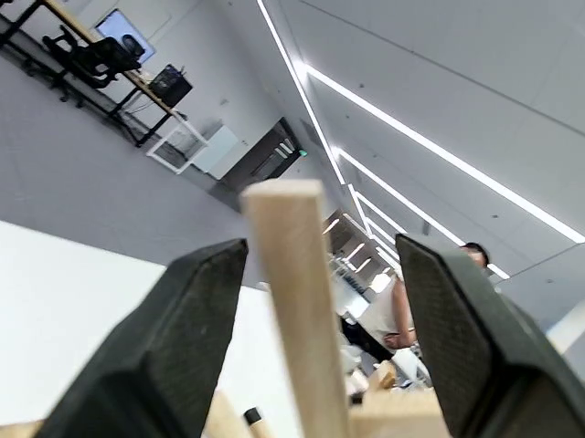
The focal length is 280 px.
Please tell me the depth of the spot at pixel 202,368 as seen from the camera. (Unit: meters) 0.069
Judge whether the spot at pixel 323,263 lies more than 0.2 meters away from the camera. No.
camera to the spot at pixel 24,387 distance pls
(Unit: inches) 9.3
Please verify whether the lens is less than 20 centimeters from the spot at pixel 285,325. Yes.
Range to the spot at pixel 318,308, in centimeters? 10.6
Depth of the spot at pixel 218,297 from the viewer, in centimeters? 7.8
